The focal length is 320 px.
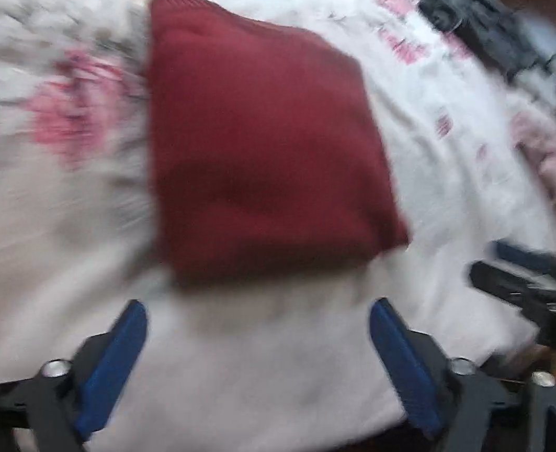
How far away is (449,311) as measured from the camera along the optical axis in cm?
33.0

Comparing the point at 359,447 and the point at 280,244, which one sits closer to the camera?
the point at 280,244

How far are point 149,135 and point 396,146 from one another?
0.959 feet

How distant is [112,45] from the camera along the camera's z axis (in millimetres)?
243

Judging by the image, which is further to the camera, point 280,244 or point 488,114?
point 488,114

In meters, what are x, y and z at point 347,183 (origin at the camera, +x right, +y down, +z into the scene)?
(0.058, -0.035, 0.260)

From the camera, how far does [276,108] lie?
0.811 feet

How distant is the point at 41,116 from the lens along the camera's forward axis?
0.19m

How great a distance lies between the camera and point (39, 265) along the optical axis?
0.557 feet

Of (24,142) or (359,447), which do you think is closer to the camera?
(24,142)

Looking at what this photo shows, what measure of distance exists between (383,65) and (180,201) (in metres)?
0.42

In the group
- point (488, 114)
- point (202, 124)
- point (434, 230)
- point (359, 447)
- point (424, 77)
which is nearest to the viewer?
point (202, 124)

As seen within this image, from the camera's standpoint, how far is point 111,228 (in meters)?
0.20

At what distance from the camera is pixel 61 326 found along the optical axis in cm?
16.7

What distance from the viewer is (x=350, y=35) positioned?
45.5cm

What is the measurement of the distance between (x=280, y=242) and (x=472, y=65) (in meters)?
0.83

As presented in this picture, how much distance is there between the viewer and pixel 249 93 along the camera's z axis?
24.0 cm

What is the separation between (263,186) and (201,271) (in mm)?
73

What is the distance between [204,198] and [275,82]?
0.416ft

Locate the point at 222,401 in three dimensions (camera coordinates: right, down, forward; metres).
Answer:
(-0.038, 0.126, 0.202)

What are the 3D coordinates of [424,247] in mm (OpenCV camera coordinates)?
(169, 25, 343)

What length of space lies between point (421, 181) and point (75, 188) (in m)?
0.38

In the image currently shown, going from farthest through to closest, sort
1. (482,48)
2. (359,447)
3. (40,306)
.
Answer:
1. (482,48)
2. (359,447)
3. (40,306)
